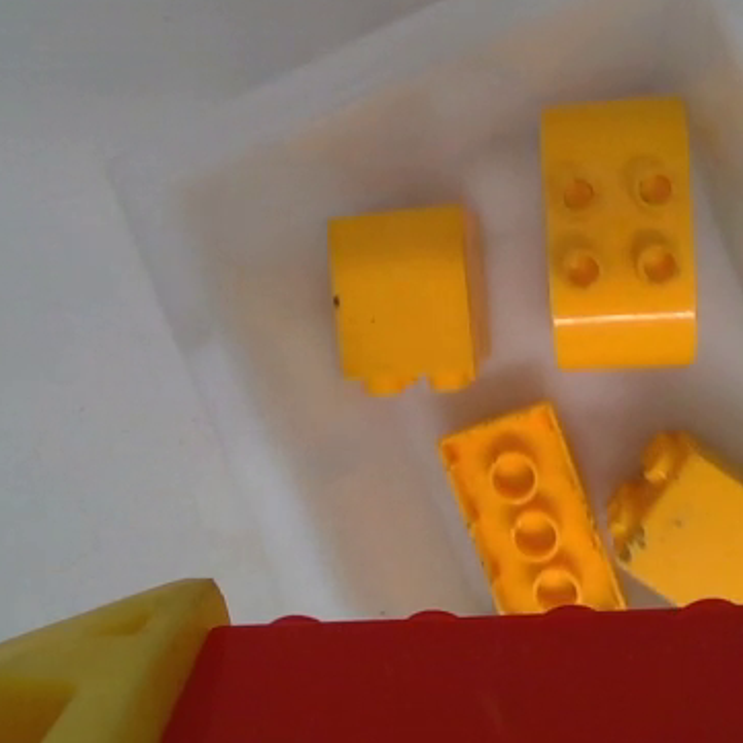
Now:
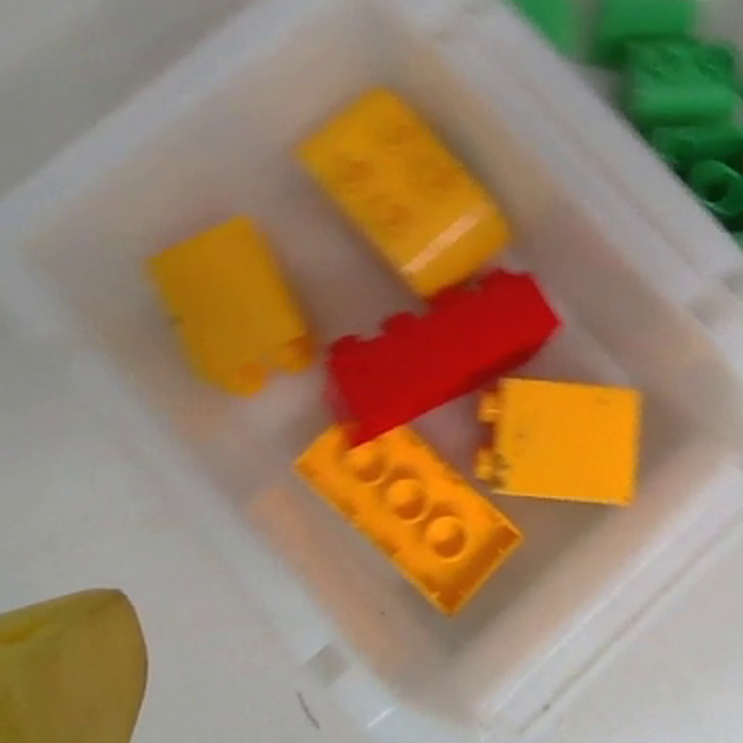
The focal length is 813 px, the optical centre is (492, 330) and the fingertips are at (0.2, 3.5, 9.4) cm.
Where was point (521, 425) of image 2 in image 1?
[683, 511]
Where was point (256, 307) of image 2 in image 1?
[431, 312]
